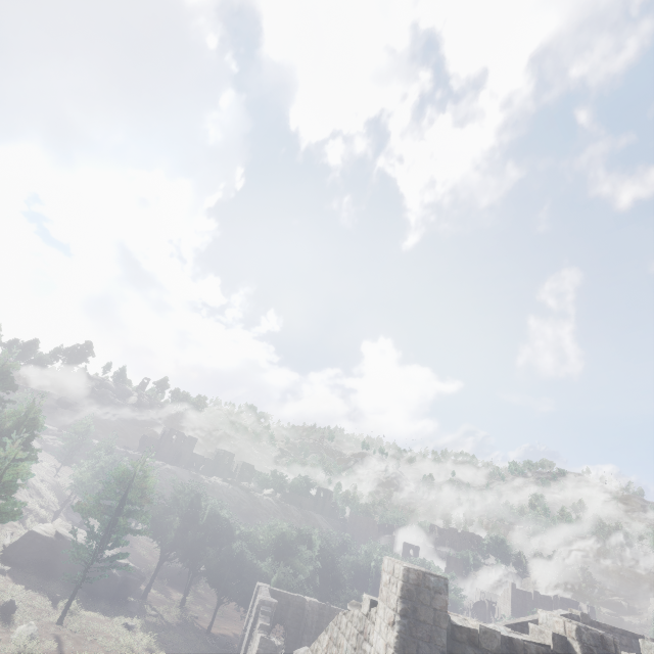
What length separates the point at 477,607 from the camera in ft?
232

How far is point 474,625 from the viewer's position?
866cm

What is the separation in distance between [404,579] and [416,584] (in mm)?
341

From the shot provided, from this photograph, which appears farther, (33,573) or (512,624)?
(33,573)

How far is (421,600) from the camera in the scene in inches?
322

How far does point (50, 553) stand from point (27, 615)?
8.55 metres

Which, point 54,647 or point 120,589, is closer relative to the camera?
point 54,647

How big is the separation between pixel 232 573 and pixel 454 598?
5392 cm

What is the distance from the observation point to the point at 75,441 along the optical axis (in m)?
65.7

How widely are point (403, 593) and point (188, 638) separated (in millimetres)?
36019

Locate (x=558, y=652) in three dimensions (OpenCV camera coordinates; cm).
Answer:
(609, 857, 861)

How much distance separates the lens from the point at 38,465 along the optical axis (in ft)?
203

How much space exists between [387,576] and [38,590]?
107ft

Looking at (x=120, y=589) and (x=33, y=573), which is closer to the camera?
(x=33, y=573)

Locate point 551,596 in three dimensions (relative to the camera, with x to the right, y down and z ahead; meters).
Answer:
(53.97, 64.79, 78.69)

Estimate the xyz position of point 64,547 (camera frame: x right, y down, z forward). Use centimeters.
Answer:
(-2383, 2002, 2973)

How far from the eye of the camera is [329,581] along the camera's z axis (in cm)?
4819

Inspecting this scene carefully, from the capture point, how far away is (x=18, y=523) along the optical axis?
35.3 meters

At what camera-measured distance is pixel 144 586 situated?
4097 centimetres

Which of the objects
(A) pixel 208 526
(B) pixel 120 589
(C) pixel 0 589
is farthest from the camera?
(A) pixel 208 526

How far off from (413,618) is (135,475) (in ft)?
85.0

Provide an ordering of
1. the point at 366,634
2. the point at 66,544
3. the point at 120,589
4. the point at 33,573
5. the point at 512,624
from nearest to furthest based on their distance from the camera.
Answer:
the point at 366,634 < the point at 512,624 < the point at 33,573 < the point at 66,544 < the point at 120,589

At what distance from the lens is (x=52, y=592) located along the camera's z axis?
86.3 ft
